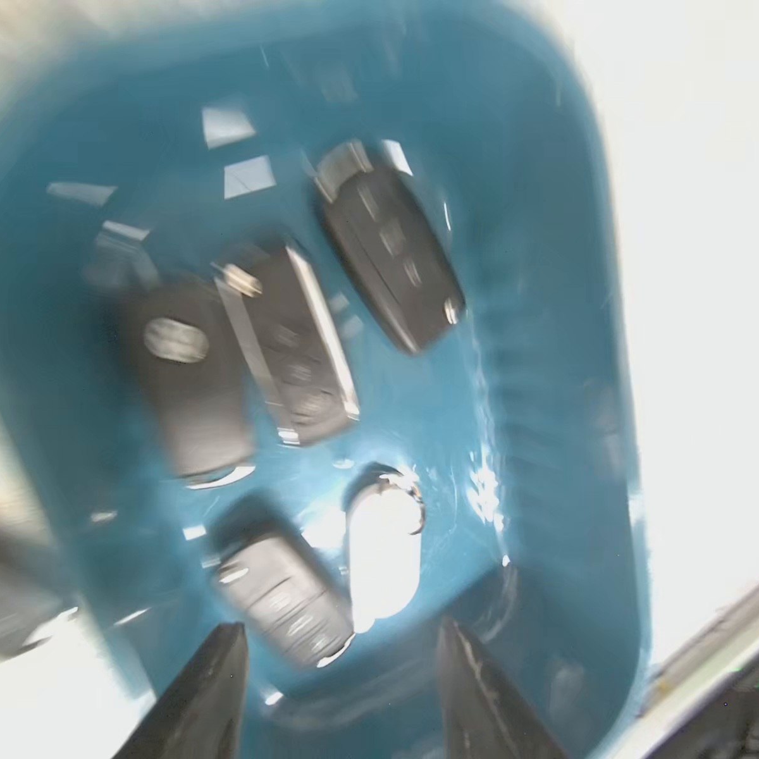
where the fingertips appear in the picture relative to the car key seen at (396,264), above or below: below
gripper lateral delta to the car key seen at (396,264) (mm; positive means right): 18
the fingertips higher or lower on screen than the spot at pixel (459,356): lower
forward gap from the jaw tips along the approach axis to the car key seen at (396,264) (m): 0.093
